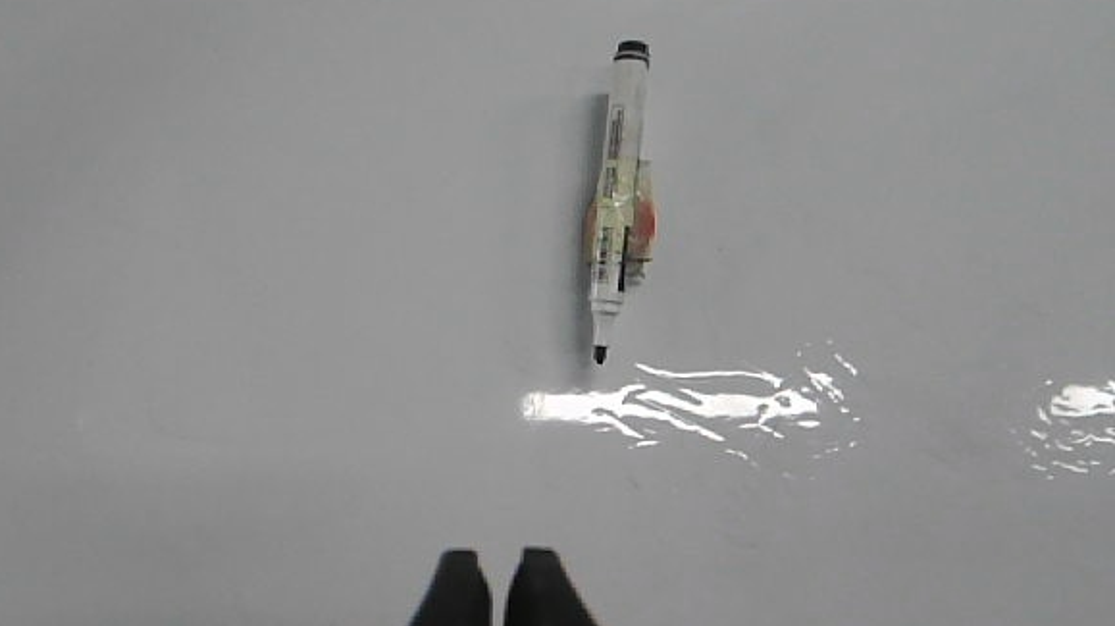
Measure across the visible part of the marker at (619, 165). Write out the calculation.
True size ≈ 13.7 cm
Edge pixels: (597, 363), (633, 41)
Apparent size = √((633 − 597)² + (363 − 41)²) = 324 px
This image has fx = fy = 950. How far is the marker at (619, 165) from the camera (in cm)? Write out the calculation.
Depth = focal length × true size ÷ apparent size = 950 × 13.7 ÷ 324 = 40.2 cm
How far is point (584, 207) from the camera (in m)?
0.418
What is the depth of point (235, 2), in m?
0.423
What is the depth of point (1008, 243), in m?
0.422
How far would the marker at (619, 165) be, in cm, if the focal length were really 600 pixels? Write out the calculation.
Depth = focal length × true size ÷ apparent size = 600 × 13.7 ÷ 324 = 25.4 cm
